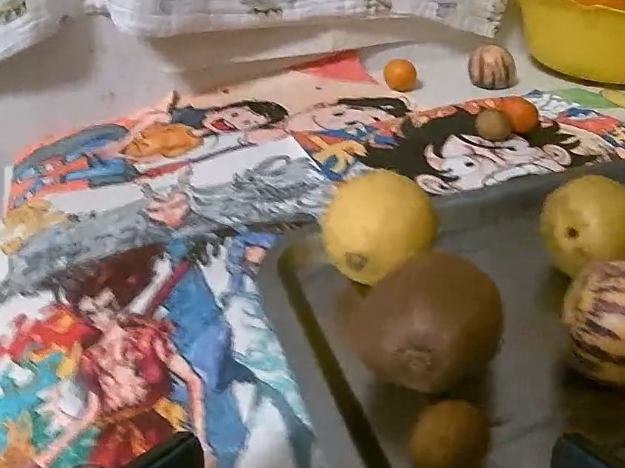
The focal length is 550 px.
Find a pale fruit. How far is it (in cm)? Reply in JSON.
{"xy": [378, 222], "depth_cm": 24.8}
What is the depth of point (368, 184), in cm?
25.9
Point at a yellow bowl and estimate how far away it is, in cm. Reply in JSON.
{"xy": [590, 42], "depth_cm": 48.9}
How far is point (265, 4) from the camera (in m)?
0.453
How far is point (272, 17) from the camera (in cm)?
46.1
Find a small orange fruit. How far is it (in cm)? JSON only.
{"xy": [398, 72], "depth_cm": 50.5}
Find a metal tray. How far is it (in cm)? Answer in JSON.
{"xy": [533, 397], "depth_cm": 21.7}
